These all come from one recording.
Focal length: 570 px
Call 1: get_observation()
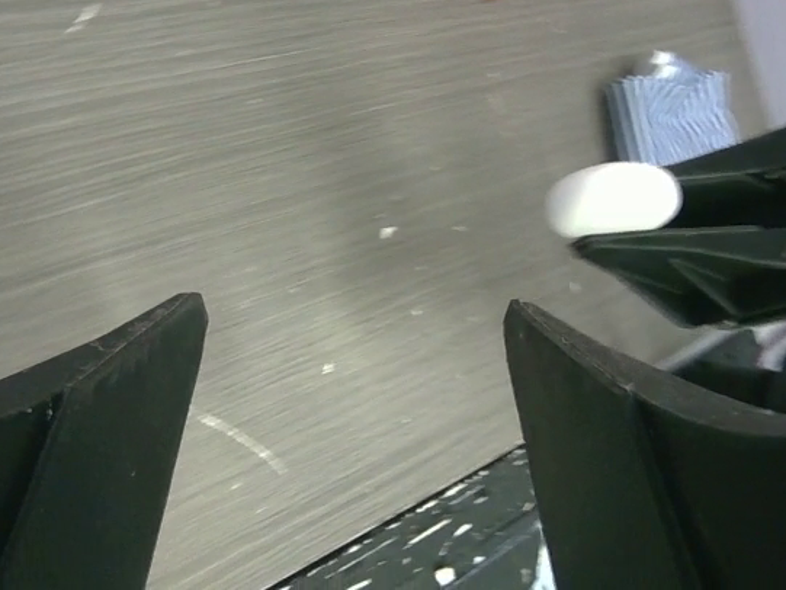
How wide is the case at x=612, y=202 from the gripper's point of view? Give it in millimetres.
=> 28mm
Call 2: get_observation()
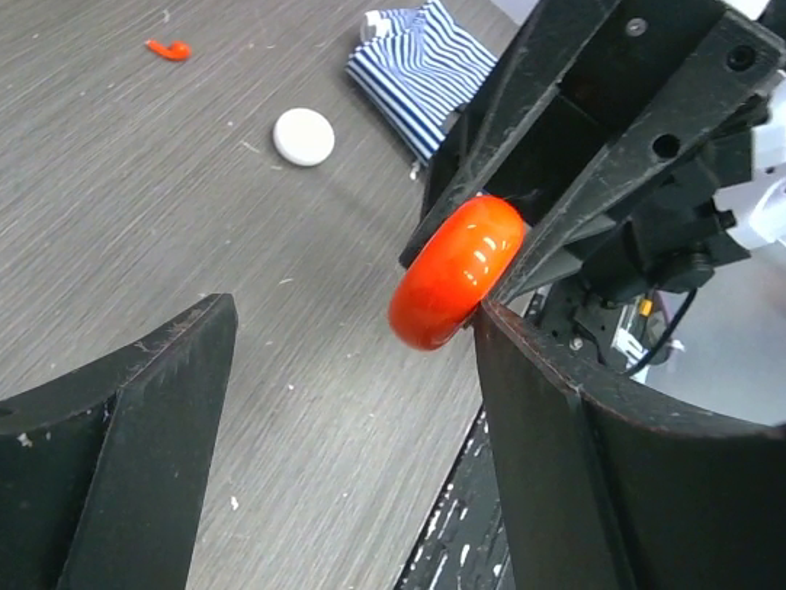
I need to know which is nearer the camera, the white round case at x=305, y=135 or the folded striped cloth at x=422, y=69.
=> the white round case
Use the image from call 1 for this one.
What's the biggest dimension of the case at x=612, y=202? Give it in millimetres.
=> 53mm
